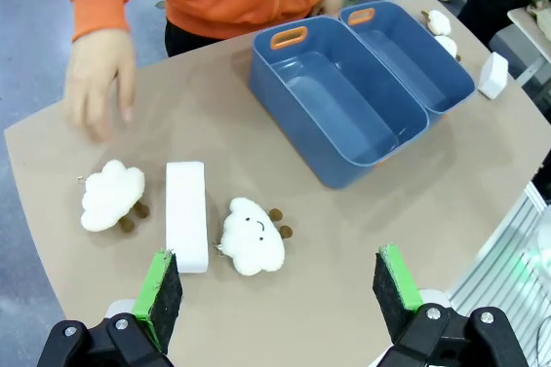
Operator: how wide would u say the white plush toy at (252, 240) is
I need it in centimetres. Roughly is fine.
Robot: 9
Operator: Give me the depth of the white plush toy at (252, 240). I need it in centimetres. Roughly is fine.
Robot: 44
